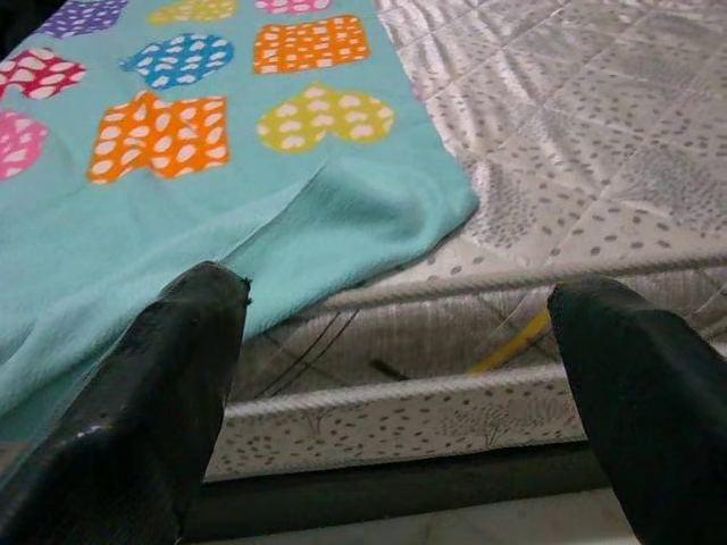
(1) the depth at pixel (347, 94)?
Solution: 47.2 centimetres
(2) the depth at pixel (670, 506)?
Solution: 6.6 centimetres
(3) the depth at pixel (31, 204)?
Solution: 37.8 centimetres
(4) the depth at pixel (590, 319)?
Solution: 8.6 centimetres
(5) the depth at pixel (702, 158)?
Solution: 38.0 centimetres
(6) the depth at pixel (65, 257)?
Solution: 33.1 centimetres
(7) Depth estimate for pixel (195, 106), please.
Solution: 47.3 centimetres
